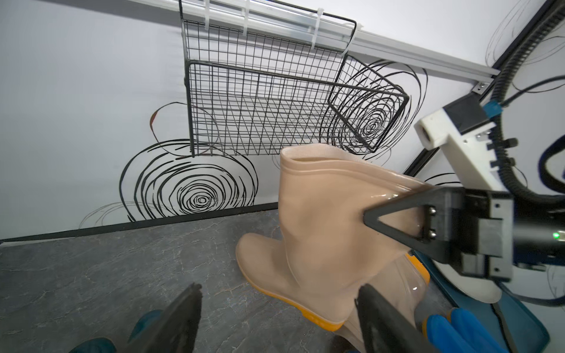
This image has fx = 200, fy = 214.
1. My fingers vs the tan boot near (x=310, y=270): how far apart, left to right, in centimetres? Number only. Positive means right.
4.1
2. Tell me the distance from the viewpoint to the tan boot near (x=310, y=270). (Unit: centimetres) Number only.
26.4
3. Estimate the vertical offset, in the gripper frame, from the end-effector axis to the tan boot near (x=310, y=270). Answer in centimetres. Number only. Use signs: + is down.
13.4
